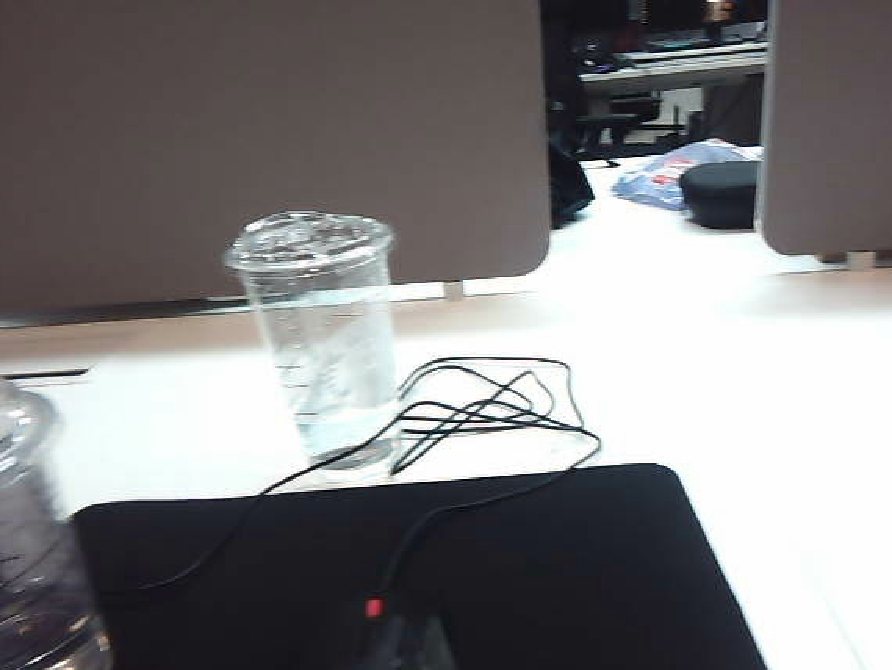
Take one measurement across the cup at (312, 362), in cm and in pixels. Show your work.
Actual size ≈ 15.4 cm
Endpoints: (308, 211), (315, 461)
Size in the image = √((315 - 308)² + (461 - 211)²) = 250 px
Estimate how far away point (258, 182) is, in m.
0.67
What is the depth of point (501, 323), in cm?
65.3
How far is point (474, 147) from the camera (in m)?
0.65
